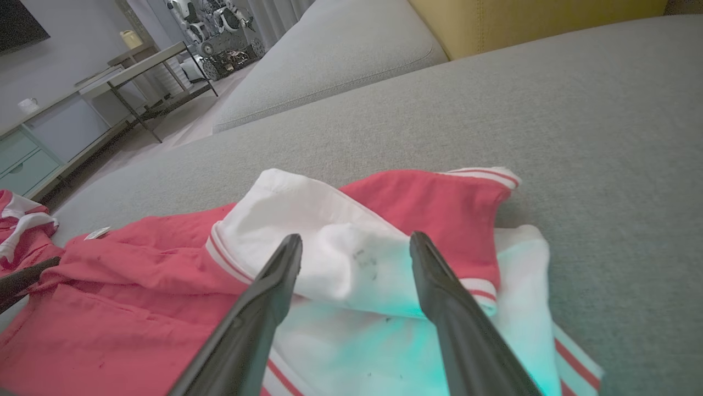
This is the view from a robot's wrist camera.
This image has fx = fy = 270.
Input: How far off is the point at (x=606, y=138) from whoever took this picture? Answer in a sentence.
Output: The depth is 16.8 cm.
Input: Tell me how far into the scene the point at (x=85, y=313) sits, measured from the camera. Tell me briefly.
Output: Roughly 19.5 cm from the viewpoint.
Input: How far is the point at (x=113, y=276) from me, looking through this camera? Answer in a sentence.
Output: It's roughly 20.4 cm from the lens.
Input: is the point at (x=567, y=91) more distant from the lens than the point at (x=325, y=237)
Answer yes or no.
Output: yes
